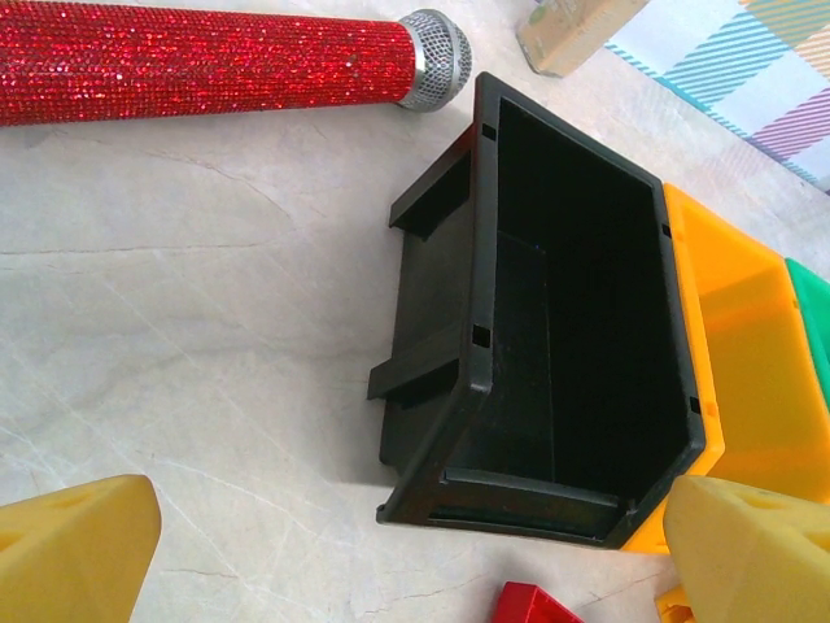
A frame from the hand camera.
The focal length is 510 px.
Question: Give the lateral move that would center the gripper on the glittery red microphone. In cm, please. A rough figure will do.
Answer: 11 cm left.

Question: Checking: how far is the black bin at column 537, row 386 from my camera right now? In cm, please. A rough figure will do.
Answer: 28 cm.

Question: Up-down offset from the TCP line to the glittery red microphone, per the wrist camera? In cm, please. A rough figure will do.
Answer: 7 cm up.

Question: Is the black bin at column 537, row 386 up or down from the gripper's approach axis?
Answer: Down.

